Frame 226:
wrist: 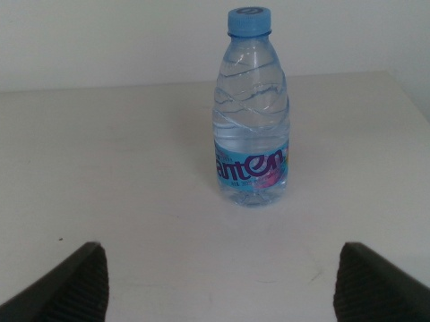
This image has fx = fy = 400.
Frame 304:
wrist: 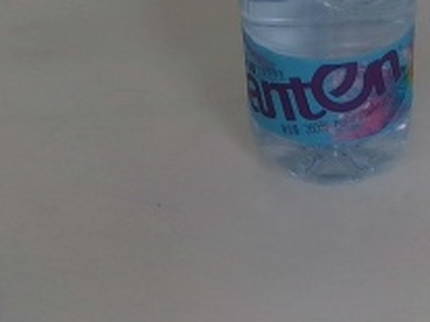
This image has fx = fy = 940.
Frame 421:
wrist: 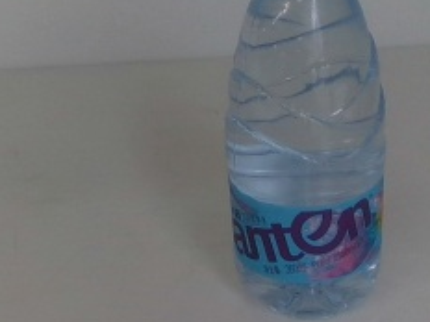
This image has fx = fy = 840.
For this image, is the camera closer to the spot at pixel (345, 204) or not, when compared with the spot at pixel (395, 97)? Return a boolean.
true
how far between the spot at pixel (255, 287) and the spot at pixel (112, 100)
~24.9cm
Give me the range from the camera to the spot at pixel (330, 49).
~30.3cm
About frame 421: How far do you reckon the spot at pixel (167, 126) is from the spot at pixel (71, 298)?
~17.8cm
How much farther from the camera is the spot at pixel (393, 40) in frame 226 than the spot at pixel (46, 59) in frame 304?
11.8cm
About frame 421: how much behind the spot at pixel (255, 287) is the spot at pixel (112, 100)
~21.1cm
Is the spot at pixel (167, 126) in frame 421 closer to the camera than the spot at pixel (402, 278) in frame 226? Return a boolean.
false
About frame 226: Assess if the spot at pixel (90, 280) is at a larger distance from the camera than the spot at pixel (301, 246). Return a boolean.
false
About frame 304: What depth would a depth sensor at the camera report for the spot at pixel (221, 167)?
~38.8cm
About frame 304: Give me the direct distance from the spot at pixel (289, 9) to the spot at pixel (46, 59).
~18.0cm
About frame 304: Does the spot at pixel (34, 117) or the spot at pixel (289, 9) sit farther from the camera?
the spot at pixel (34, 117)
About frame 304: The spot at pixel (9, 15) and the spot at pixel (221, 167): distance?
~18.2cm
